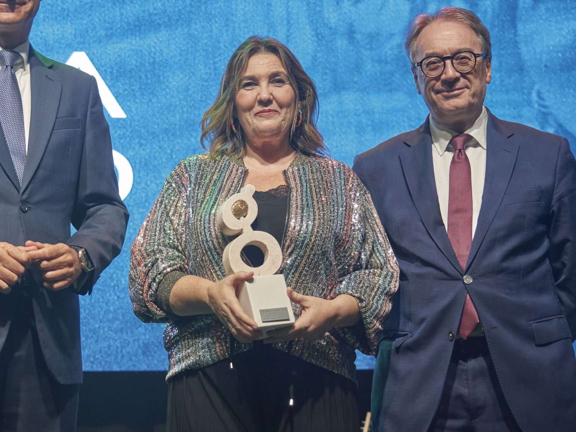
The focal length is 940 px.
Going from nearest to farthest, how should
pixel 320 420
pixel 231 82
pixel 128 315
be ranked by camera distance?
pixel 320 420 < pixel 231 82 < pixel 128 315

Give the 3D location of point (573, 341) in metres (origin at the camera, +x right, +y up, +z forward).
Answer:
(0.82, -0.36, 2.76)

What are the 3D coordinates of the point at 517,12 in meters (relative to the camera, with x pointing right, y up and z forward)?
(0.85, 0.76, 3.54)

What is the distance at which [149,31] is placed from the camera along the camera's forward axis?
3.47 m

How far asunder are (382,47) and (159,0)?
86 cm

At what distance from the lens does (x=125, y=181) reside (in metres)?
3.40

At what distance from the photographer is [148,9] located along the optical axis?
11.4ft

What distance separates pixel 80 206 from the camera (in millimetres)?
2173

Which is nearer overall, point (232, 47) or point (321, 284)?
point (321, 284)

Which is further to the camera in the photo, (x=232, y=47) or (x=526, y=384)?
(x=232, y=47)

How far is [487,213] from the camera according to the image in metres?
2.35

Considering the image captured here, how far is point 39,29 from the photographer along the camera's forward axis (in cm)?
344

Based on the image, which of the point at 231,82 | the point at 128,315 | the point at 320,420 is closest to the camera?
the point at 320,420

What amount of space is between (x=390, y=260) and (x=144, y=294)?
56 centimetres

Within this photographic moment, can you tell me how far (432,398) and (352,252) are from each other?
0.40m

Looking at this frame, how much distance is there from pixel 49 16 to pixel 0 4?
53.3 inches

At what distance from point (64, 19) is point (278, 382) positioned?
2022 millimetres

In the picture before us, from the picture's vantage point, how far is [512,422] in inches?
88.3

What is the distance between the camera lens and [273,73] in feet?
7.42

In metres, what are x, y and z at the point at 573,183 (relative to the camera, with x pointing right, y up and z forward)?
(0.73, 0.08, 2.45)

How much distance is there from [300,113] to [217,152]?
0.77ft

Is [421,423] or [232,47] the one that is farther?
[232,47]

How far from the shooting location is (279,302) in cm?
184
